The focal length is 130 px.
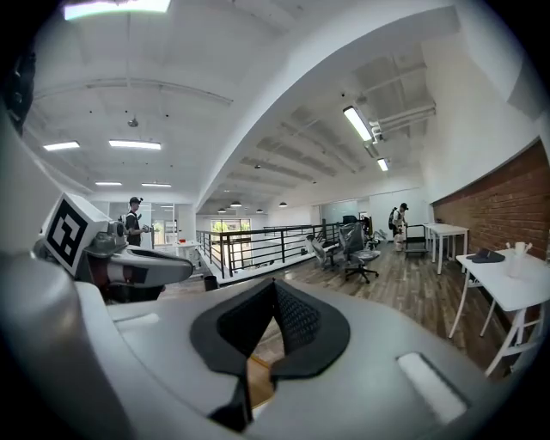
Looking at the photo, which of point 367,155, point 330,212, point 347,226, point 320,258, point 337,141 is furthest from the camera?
point 330,212

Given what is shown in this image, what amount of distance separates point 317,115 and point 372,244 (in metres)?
2.893

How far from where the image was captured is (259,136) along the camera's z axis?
4.462 ft

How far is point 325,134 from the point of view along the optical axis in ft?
9.938

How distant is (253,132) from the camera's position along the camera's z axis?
1293 mm

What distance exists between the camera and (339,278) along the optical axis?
2166 mm

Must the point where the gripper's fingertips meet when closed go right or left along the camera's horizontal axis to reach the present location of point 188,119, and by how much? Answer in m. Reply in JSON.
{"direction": "left", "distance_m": 1.980}

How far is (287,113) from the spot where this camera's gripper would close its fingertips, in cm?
139.2

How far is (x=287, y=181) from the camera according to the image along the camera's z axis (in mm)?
5810

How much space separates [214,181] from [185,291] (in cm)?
228.5

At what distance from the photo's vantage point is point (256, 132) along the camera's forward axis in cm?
130.1

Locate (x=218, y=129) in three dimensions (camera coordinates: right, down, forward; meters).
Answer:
(-1.305, -2.000, 2.571)

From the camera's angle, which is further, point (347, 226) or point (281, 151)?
point (281, 151)

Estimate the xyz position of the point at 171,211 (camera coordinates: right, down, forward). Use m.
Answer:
(-4.648, -0.139, 4.946)

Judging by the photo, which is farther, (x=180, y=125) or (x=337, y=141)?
(x=337, y=141)

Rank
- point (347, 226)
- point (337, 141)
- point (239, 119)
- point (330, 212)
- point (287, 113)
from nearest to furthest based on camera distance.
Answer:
point (287, 113), point (239, 119), point (347, 226), point (337, 141), point (330, 212)

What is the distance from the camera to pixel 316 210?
5279 mm

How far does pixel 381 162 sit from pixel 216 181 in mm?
4805

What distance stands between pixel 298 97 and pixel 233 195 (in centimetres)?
534.1

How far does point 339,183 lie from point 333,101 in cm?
405.9

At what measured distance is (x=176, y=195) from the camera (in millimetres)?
5108

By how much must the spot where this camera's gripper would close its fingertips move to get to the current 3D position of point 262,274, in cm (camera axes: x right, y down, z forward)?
(-25.8, 125.0, 256.8)

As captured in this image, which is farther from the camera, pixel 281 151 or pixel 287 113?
pixel 281 151

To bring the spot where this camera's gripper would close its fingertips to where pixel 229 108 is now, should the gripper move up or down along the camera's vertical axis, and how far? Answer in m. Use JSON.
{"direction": "up", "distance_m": 2.066}

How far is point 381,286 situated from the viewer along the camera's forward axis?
156.5 centimetres

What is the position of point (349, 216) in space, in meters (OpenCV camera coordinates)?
(1.551, 0.043, 2.477)

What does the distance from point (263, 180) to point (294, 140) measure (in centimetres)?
244.9
